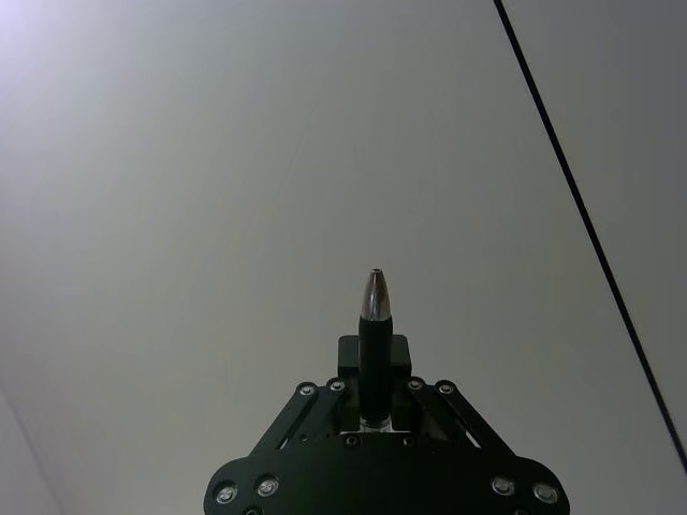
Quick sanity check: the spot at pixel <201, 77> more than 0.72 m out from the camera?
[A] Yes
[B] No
B
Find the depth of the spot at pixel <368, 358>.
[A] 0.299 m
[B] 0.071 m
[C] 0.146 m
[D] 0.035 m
C
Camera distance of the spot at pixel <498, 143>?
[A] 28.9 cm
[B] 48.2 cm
A
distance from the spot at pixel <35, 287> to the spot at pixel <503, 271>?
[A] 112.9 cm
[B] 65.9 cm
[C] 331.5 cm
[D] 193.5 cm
B
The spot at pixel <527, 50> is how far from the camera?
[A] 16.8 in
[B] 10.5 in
B
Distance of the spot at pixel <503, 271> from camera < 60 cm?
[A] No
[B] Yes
B
